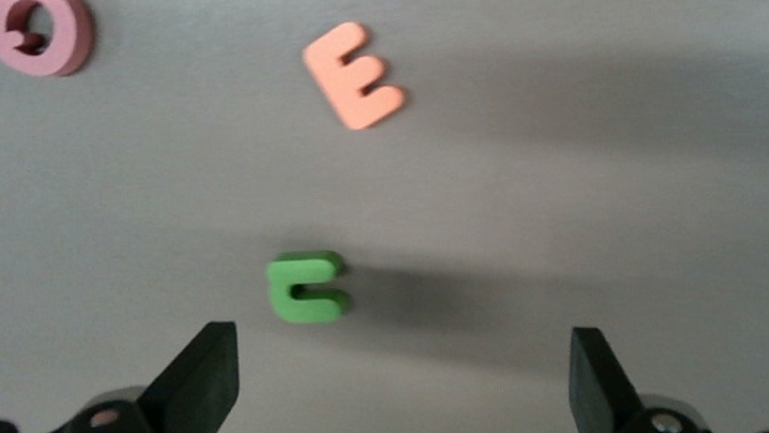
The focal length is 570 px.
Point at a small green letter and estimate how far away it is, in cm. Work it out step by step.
Location: (297, 305)
Edges: (303, 251), (312, 322)
Size in the image = √((312 − 303)² + (322 − 251)²) = 72 px
True size ≈ 2.6 cm
Distance = focal length × true size / size in the image = 570 × 2.6 / 72 = 20.6 cm
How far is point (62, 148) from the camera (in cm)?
20.4
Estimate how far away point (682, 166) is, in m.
0.185
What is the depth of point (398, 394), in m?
0.209
